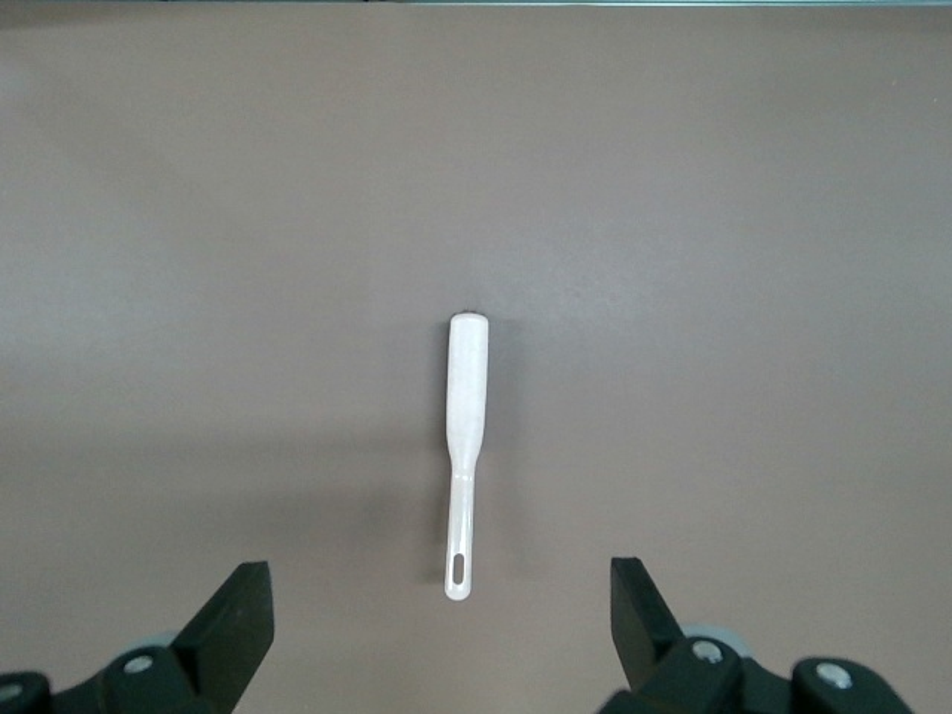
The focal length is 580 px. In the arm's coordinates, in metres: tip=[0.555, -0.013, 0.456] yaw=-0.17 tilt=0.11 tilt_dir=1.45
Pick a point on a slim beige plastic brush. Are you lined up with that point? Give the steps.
Slim beige plastic brush: at (463, 446)
Spot straight below the gripper: (467, 418)
Error right in the picture ≈ -0.005 m
Error up in the picture ≈ -0.029 m
Picture right, in the arm's axes = (cos(yaw), sin(yaw)) = (cos(-0.17), sin(-0.17)) = (0.986, -0.169)
Picture up, in the arm's axes = (-sin(yaw), cos(yaw)) = (0.169, 0.986)
Move = error right * picture right + error up * picture up = -0.005 * (0.986, -0.169) + (-0.029) * (0.169, 0.986) = (-0.010, -0.028) m
New position = tip + move = (0.555, -0.013) + (-0.010, -0.028) = (0.545, -0.041) m
Length of the move = sqrt((-0.010)^2 + (-0.028)^2) = 0.030 m
Lined up (within 0.02 m)? 0.030 >= 0.02, so no
